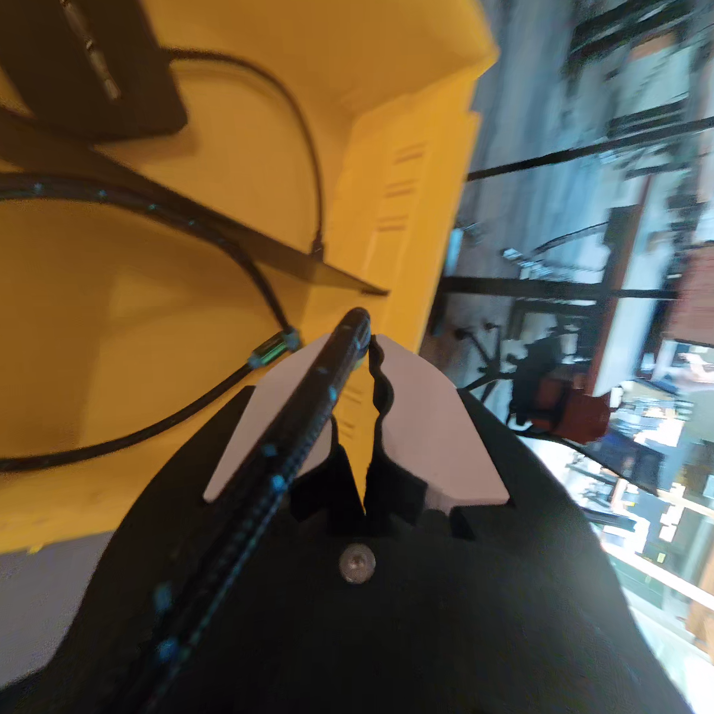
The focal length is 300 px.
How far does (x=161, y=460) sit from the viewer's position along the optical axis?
0.614ft

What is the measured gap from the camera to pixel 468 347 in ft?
6.41

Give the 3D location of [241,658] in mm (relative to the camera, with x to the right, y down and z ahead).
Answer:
(-16, 40, 40)

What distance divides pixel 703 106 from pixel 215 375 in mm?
3518

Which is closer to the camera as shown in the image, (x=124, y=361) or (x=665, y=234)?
(x=124, y=361)

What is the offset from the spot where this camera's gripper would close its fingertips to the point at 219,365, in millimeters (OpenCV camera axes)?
(-93, 14, 59)

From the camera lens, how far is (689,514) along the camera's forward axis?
4.04 meters

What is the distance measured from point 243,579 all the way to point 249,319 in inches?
7.22

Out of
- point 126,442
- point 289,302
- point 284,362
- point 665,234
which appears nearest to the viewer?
point 284,362

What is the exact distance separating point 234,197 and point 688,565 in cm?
666.8

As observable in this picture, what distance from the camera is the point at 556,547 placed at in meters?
0.06

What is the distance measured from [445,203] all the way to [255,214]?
121 mm

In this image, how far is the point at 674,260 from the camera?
5.950 ft

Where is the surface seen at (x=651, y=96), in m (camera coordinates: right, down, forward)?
(2.855, -2.524, 2.902)

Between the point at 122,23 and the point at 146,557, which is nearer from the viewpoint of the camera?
the point at 146,557

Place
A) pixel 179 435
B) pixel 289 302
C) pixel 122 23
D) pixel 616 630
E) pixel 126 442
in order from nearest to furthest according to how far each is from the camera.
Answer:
1. pixel 616 630
2. pixel 122 23
3. pixel 126 442
4. pixel 179 435
5. pixel 289 302

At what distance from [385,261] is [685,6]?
10.308ft

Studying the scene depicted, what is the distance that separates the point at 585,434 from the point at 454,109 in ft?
5.43

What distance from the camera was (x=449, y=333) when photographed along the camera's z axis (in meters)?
1.77

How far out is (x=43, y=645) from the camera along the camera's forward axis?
17.3 centimetres

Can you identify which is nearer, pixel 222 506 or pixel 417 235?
pixel 222 506

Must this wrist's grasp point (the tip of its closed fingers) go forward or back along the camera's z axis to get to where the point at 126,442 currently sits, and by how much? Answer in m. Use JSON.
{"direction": "forward", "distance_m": 0.024}

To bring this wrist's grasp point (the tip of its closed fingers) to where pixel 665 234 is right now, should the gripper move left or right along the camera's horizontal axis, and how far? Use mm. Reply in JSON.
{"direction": "right", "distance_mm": 1148}

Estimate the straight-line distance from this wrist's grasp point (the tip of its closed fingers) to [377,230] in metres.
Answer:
0.10

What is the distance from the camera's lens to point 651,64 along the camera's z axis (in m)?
3.07

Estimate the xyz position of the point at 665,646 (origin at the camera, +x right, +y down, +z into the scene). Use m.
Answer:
(3.986, 3.745, 3.875)

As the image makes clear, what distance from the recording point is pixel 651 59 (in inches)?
119.37
